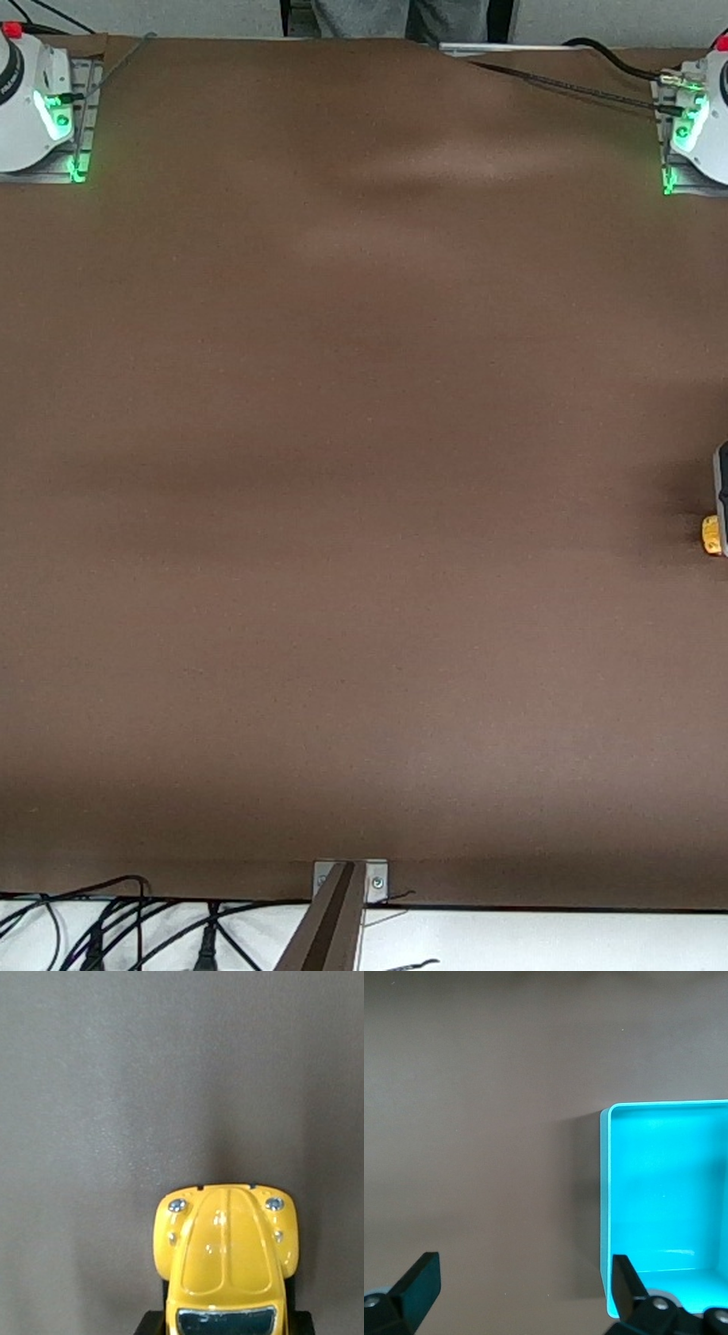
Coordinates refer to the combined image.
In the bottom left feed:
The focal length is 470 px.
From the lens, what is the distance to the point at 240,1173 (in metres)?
0.16

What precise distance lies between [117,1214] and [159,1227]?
0.92 inches

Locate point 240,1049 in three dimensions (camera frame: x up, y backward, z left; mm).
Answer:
(35, -158, -20)

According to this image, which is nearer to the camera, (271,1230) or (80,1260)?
(271,1230)

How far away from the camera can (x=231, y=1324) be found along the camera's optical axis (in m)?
0.13

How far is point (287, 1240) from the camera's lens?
0.15 meters

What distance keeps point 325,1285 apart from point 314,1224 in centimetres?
2.3

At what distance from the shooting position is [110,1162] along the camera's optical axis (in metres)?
0.17

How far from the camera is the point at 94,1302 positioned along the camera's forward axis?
0.566ft

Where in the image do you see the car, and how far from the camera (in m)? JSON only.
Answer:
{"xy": [225, 1263], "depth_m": 0.139}

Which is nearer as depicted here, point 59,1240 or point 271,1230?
point 271,1230

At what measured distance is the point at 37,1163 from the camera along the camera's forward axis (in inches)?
6.69

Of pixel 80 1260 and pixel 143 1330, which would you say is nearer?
pixel 143 1330

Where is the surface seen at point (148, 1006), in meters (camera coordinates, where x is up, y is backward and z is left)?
(0.049, -0.160, 0.011)

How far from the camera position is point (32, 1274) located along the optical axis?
174 mm

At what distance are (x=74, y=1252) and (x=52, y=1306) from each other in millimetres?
22

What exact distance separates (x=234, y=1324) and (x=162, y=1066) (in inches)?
3.42

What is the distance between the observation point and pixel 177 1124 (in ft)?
0.54
